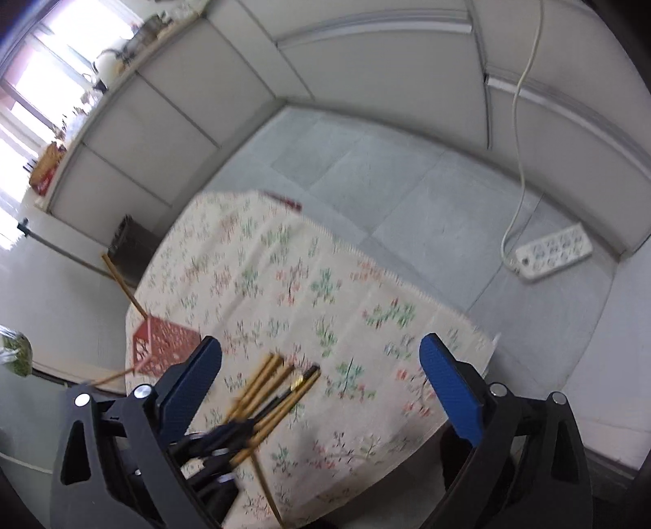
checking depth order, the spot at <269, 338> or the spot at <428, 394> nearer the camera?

The spot at <428, 394>.

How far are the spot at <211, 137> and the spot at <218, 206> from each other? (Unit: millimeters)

About 851 millimeters.

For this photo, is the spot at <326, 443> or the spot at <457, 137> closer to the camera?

The spot at <326, 443>.

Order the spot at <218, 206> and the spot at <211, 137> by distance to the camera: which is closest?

The spot at <218, 206>.

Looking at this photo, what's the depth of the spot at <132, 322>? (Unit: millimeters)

About 526 millimeters.

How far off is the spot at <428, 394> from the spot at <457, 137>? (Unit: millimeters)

About 602 millimeters.

